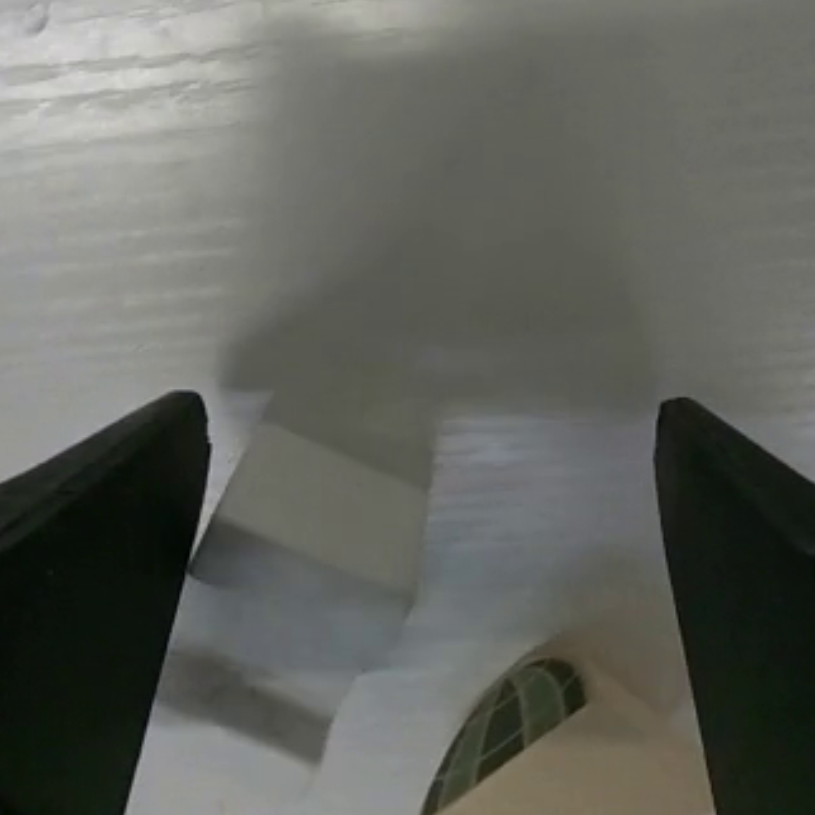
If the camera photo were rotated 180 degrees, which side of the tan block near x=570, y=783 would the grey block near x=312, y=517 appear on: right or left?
Right.

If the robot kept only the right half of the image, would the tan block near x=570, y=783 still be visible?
Yes.

